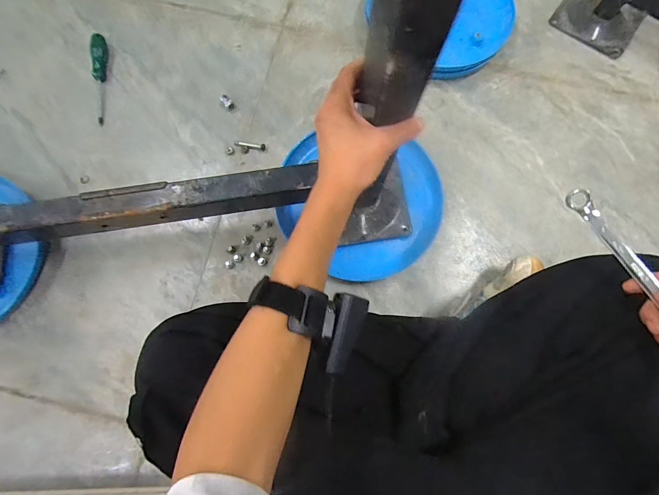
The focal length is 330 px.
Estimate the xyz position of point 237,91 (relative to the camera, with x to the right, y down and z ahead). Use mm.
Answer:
(-187, -316, 665)

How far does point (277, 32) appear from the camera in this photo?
0.696 metres

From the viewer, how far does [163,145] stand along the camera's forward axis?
2.100 ft

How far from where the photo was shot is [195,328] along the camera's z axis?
356 mm

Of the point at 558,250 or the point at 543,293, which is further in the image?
the point at 558,250

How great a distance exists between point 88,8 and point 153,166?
1.412 ft

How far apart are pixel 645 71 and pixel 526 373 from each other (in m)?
0.731

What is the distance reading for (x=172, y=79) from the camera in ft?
2.215

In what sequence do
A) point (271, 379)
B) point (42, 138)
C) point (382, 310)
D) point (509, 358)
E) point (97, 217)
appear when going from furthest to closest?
point (42, 138) → point (382, 310) → point (97, 217) → point (509, 358) → point (271, 379)

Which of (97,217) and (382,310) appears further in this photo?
(382,310)

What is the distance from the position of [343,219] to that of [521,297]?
28.7 centimetres

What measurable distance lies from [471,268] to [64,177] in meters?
0.766

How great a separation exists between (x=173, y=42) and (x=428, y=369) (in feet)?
2.609

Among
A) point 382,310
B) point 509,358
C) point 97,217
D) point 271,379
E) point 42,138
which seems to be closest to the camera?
point 271,379

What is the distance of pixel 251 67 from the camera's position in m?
0.679

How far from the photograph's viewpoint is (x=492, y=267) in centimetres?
57.8

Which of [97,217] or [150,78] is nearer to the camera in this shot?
[97,217]

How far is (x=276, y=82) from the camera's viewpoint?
0.673m

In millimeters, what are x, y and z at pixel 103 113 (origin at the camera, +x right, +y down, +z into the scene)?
(-446, -265, 649)

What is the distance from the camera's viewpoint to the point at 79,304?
55.4cm

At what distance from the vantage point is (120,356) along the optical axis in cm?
54.2

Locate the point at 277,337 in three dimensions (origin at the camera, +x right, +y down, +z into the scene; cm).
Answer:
(-3.7, 6.4, 23.2)

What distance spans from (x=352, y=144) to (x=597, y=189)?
0.584 meters
